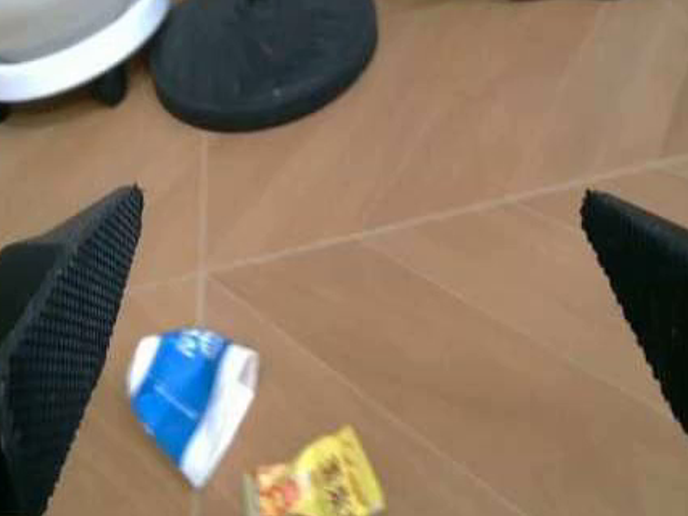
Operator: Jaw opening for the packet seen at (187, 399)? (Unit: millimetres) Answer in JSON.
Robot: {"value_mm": 113}
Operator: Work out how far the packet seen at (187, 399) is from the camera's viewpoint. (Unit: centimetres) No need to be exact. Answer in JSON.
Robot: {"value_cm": 49}
